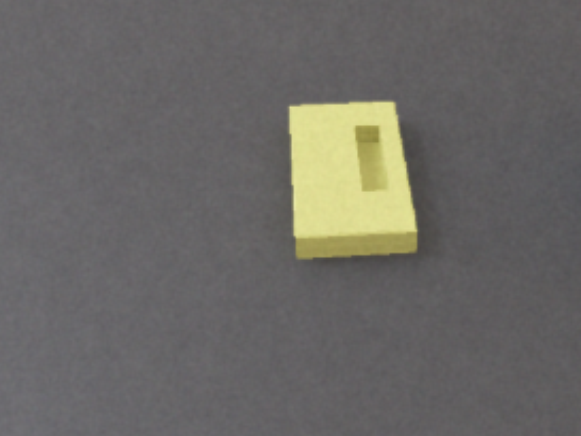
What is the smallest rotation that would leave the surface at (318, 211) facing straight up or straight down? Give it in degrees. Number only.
0
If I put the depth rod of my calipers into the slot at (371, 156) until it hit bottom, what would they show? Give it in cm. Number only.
0.7
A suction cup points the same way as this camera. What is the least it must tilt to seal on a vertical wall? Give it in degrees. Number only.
42
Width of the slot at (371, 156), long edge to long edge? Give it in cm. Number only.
0.8
